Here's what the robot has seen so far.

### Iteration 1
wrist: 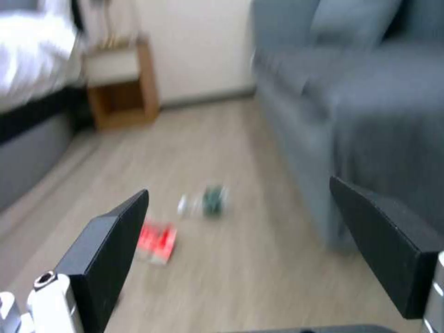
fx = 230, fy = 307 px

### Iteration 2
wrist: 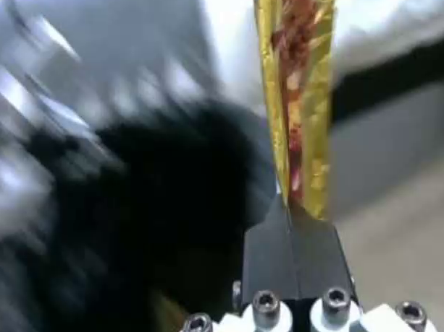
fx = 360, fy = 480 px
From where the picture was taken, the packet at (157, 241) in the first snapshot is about 68.3cm away.
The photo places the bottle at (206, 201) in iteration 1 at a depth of 75.5cm.
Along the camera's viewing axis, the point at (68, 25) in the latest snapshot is 63.6cm out.
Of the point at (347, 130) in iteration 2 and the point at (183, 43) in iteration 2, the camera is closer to the point at (183, 43) in iteration 2.
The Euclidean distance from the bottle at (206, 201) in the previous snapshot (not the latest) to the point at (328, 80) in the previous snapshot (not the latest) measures 44.6cm.
